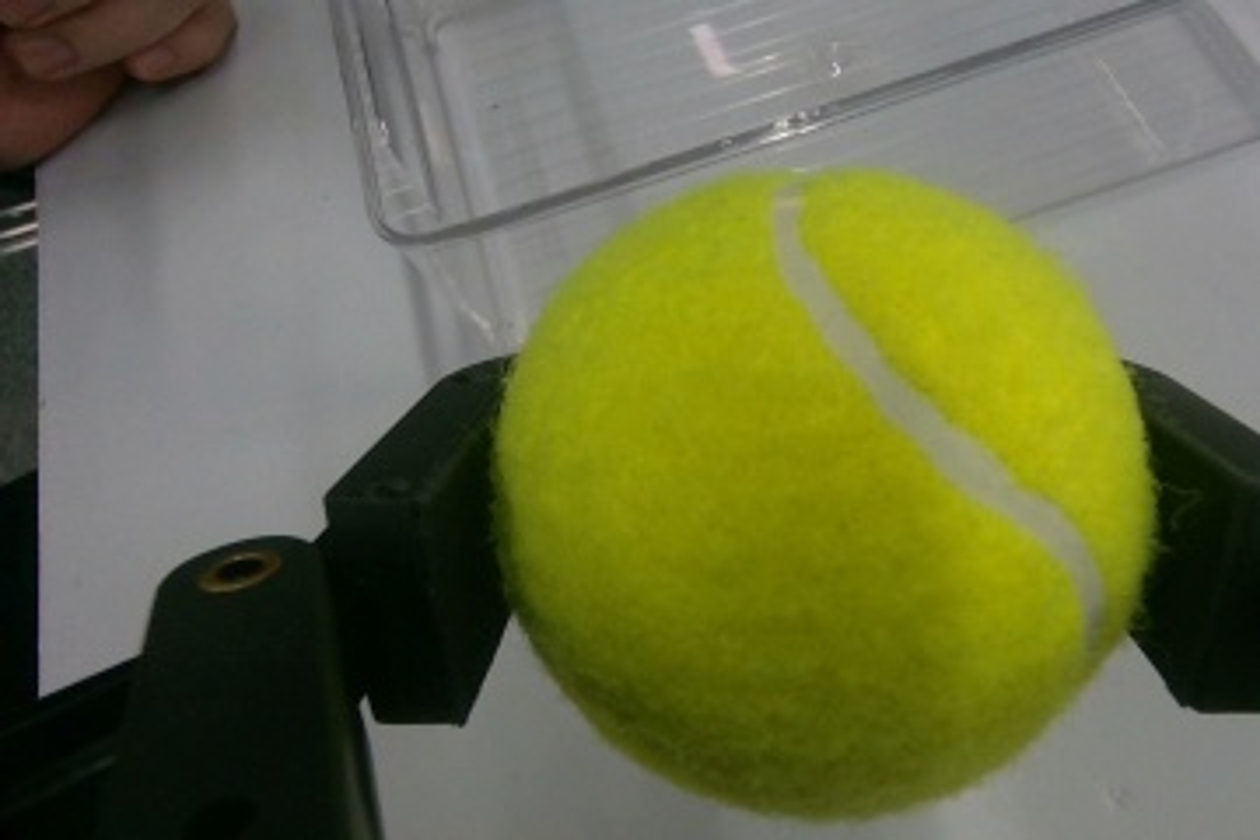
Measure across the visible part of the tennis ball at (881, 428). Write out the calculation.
True size ≈ 6.2 cm
Edge pixels: (590, 720), (1050, 259)
Size in the image = √((1050 − 590)² + (720 − 259)²) = 651 px
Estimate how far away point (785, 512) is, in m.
0.062
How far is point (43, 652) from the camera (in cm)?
20.0
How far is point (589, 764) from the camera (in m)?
0.183
